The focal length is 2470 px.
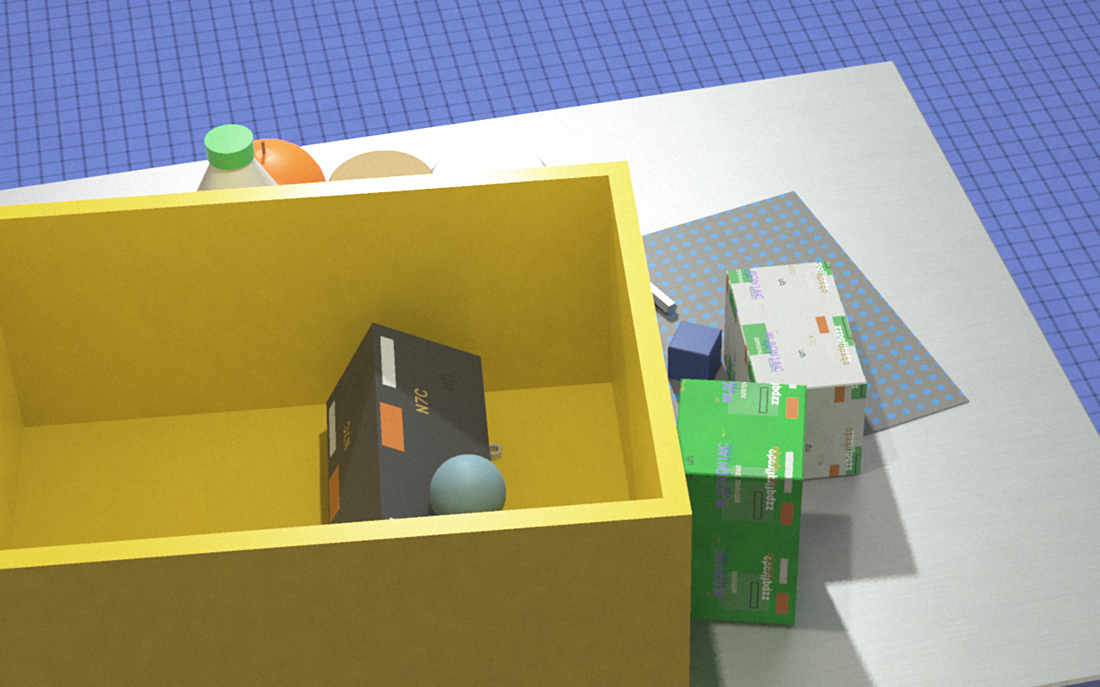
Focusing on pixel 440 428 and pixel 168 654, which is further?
pixel 440 428

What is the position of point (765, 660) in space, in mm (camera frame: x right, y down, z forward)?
(123, 181, 1404)

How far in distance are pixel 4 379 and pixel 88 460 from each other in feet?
0.247

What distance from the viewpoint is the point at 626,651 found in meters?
1.319

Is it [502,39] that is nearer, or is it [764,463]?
[764,463]

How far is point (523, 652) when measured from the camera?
1.312 metres

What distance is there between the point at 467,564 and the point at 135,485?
333mm

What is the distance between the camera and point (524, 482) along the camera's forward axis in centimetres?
151.3

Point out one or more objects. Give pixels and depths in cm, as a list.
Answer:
- ball (467, 487): 135.2 cm

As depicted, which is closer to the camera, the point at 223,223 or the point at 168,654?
the point at 168,654

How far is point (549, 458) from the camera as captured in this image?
1528 mm

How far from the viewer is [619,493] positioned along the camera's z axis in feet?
4.931

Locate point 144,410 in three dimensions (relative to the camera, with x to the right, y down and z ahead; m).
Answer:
(-0.257, 0.043, 1.561)

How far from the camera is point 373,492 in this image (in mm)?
1384

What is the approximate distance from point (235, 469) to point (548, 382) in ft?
0.677

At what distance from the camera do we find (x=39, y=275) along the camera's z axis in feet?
4.863

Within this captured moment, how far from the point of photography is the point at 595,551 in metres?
1.266

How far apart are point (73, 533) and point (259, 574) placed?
0.272m
